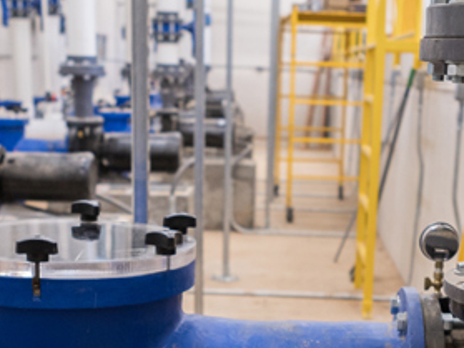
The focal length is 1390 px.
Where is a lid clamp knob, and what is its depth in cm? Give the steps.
Position in the image: (37, 257)
Edges: (37, 237), (37, 297)
Size in pixels = 297 − 237 = 60 px
True size ≈ 11.8 cm
Depth = focal length × true size ÷ size in pixels = 1390 × 11.8 ÷ 60 = 273.4 cm
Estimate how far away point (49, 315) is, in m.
2.774
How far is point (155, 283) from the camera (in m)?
2.822
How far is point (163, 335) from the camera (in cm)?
287.2
